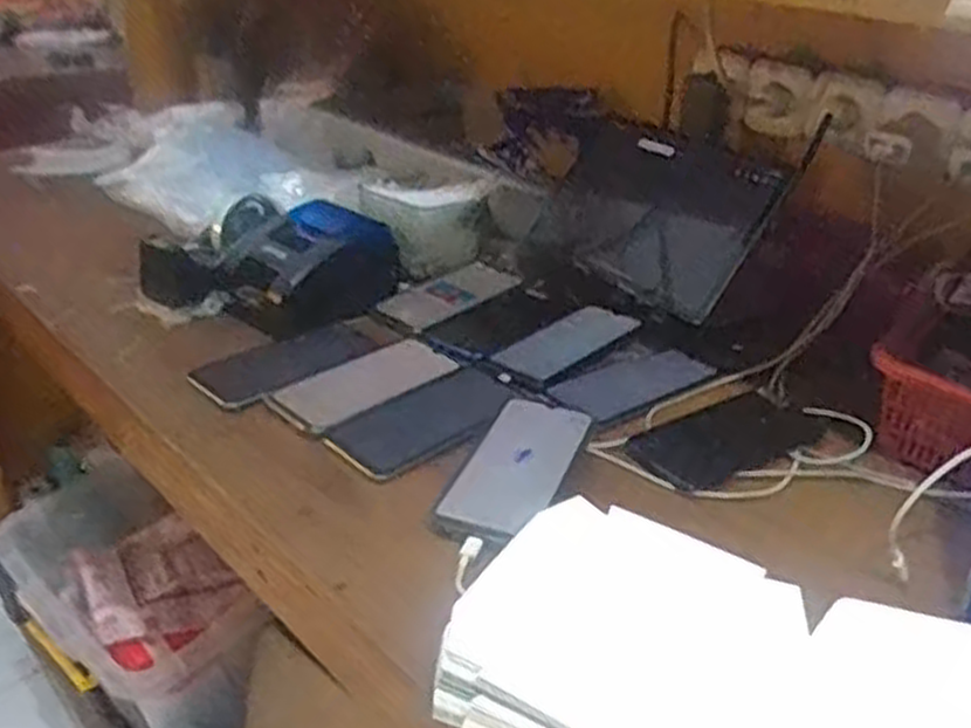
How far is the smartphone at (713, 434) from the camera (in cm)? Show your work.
Opposite edges: (626, 453), (824, 424)
True size parallel to the image plane ≈ 16.5 cm
Size in the image = sqrt((824 - 626)^2 + (453 - 424)^2) = 200 px
Focal length ≈ 910 px
Distance from the camera = focal length * true size / size in the image = 910 * 16.5 / 200 = 75.1 cm
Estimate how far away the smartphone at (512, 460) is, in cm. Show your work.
Opposite edges: (559, 407), (471, 533)
True size parallel to the image plane ≈ 11.7 cm
Size in the image = sqrt((559 - 471)^2 + (533 - 407)^2) = 154 px
Distance from the camera = focal length * true size / size in the image = 910 * 11.7 / 154 = 69.1 cm
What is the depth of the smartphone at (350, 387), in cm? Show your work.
Opposite edges: (265, 399), (459, 365)
True size parallel to the image plane ≈ 17.5 cm
Size in the image = sqrt((459 - 265)^2 + (399 - 365)^2) = 197 px
Distance from the camera = focal length * true size / size in the image = 910 * 17.5 / 197 = 80.8 cm
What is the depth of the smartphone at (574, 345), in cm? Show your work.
Opposite edges: (491, 360), (640, 322)
True size parallel to the image plane ≈ 14.8 cm
Size in the image = sqrt((640 - 491)^2 + (360 - 322)^2) = 154 px
Distance from the camera = focal length * true size / size in the image = 910 * 14.8 / 154 = 87.5 cm
